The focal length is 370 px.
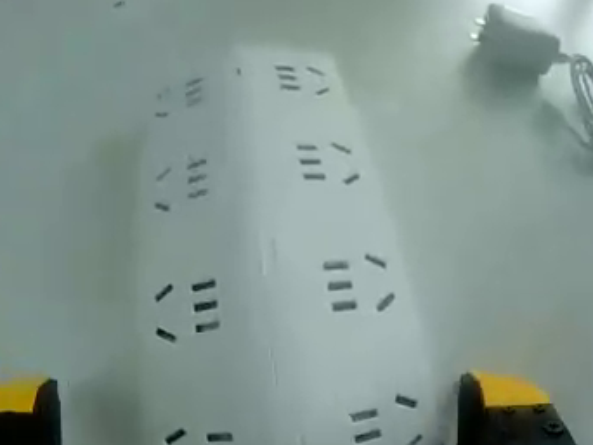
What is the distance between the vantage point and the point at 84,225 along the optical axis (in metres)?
0.146

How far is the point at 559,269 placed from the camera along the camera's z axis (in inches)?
5.63

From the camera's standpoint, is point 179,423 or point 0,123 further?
point 0,123

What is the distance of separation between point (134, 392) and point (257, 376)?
62 millimetres

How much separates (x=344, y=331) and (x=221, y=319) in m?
0.034

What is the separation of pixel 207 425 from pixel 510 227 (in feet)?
0.492

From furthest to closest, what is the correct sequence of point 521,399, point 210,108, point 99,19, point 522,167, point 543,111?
point 99,19, point 543,111, point 522,167, point 210,108, point 521,399

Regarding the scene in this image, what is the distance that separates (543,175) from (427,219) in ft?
0.275

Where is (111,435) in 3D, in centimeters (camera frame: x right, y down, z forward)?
(-6.6, 8.1, 10.7)

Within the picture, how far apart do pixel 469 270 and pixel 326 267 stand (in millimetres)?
75

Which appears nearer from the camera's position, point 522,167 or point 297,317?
point 297,317

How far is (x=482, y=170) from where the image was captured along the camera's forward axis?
0.545 ft

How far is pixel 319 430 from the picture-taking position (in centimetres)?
8.6

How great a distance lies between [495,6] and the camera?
0.196 m

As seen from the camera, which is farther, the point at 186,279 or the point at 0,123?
the point at 0,123

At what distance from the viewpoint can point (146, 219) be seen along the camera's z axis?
0.110 m

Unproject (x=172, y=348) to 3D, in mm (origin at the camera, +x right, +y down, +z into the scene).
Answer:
(-33, 35, 93)

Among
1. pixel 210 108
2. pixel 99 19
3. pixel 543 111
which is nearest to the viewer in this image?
pixel 210 108

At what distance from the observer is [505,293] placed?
138mm

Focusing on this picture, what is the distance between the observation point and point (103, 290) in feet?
0.439

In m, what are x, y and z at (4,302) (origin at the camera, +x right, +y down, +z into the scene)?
(-0.133, 0.039, 0.127)

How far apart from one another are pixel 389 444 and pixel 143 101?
0.195 meters

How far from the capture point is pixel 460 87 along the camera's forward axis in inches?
7.62
